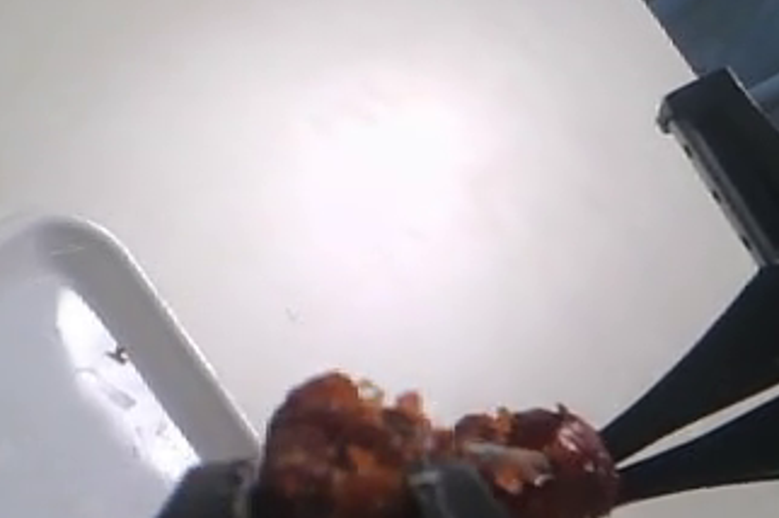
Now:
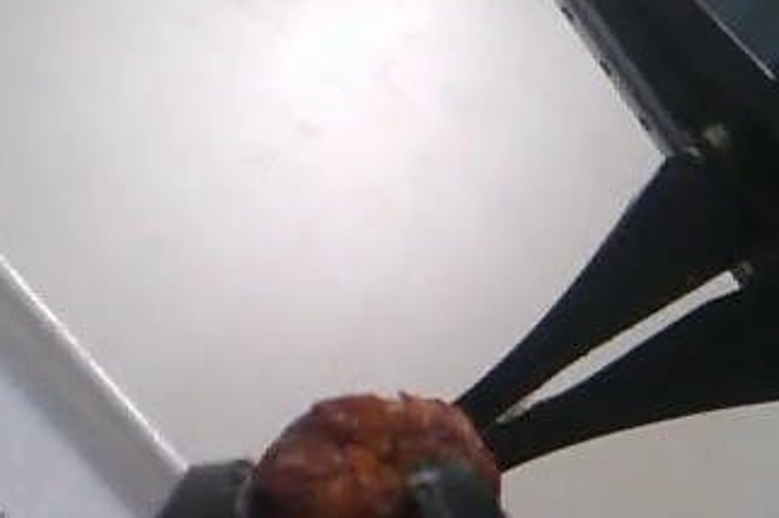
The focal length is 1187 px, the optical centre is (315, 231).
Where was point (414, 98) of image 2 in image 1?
[503, 211]
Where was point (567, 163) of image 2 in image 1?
[631, 281]
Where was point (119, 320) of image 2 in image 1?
[261, 381]
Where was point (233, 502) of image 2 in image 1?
on the gripper
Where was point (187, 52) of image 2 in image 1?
[319, 154]
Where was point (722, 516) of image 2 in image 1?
out of view
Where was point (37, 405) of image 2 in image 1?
[197, 445]
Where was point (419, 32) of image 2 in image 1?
[508, 153]
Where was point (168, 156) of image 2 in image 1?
[302, 243]
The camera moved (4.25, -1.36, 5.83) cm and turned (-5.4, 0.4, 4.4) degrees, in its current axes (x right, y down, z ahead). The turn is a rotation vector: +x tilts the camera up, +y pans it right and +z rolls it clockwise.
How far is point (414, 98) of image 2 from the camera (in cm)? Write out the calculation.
In image 1: (503, 211)
Lens distortion: small
Without the rotation = (503, 211) rotated by (5.4, -0.4, -4.4) degrees = (489, 85)
Shift in x = 489 - 414 = 75 px
Pixels from centre = 489 - 315 = 174 px
Depth = (focal length * move right - pixels from centre * move ahead) / shift = (1187 * 4.25 - 174 * 5.83) / 75 = (5044.75 - 1014.42) / 75 = 4030.33 / 75 = 53.7 cm
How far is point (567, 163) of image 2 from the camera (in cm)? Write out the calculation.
In image 1: (631, 281)
Lens distortion: small
Without the rotation = (631, 281) rotated by (5.4, -0.4, -4.4) degrees = (621, 145)
Shift in x = 621 - 567 = 54 px
Pixels from centre = 621 - 315 = 306 px
Depth = (focal length * move right - pixels from centre * move ahead) / shift = (1187 * 4.25 - 306 * 5.83) / 54 = (5044.75 - 1783.98) / 54 = 3260.77 / 54 = 60.4 cm
